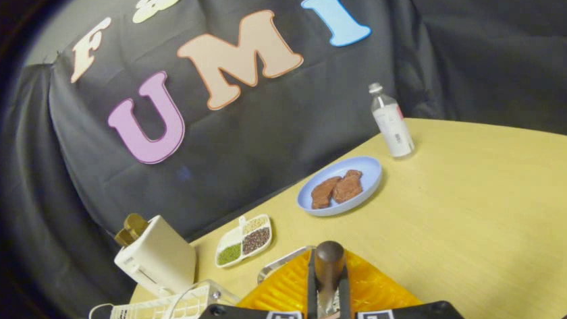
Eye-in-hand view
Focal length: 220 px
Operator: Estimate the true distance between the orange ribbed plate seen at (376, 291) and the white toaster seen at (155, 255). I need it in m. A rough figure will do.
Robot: approx 0.46 metres
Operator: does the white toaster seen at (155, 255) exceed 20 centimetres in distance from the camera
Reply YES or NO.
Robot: YES
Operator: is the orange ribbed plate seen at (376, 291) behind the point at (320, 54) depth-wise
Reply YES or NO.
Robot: NO
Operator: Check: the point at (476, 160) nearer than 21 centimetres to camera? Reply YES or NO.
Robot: NO
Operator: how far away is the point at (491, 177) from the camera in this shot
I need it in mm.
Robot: That's 241 millimetres.
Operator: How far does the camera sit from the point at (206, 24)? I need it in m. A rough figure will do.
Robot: That's 0.69 metres.
